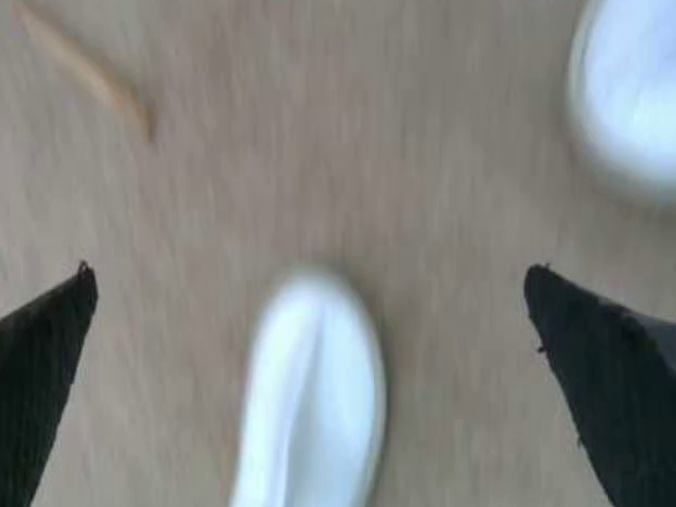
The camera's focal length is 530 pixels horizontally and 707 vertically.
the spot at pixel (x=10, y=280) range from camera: 539 mm
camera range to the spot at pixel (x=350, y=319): 334 mm
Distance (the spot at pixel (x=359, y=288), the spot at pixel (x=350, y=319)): 24 mm
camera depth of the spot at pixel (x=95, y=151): 475 mm
